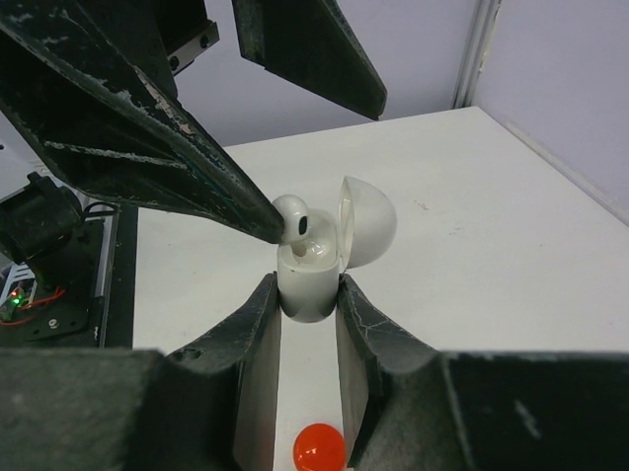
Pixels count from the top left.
the point at (616, 98) camera distance ... 55 cm.
the point at (319, 90) depth (from camera) ... 17 cm.
measured depth of the point at (498, 209) ... 59 cm.
the point at (167, 372) camera range ... 4 cm.
